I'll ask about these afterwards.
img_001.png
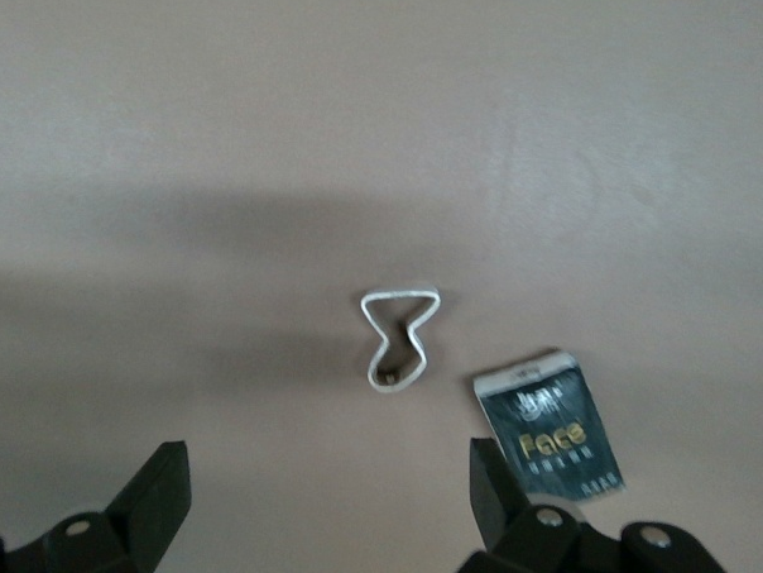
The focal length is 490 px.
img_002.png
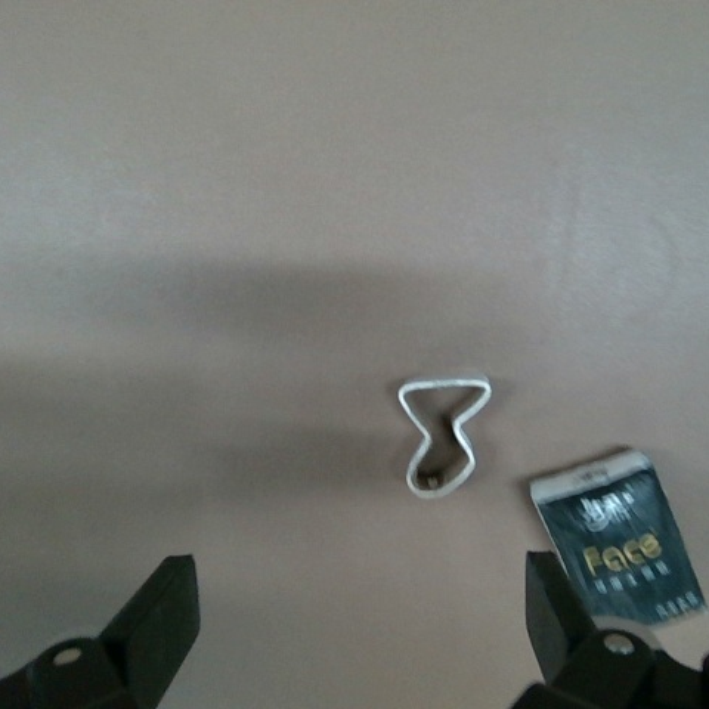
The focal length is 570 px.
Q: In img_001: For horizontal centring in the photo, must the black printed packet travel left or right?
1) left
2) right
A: 1) left
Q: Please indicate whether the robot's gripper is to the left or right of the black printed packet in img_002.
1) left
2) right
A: 1) left
